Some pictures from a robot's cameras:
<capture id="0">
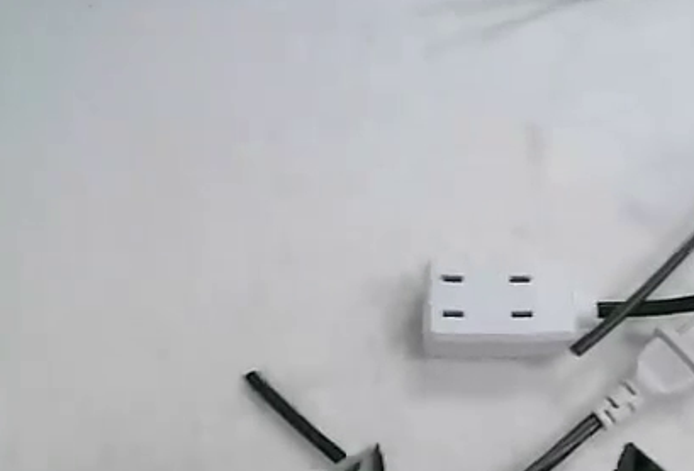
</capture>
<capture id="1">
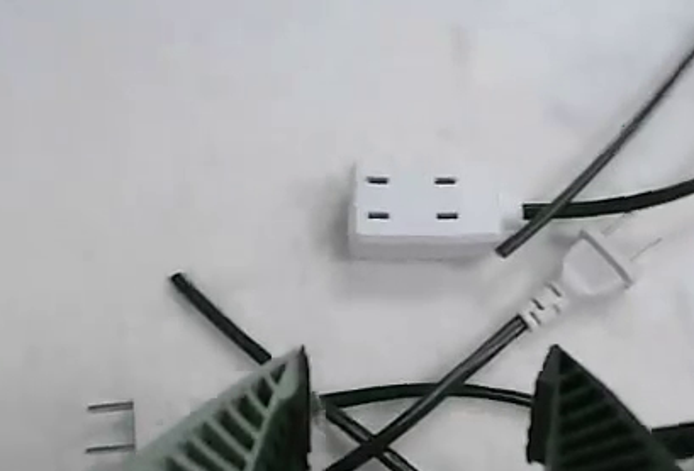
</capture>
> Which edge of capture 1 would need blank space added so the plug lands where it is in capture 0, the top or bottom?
top
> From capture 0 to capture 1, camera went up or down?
down
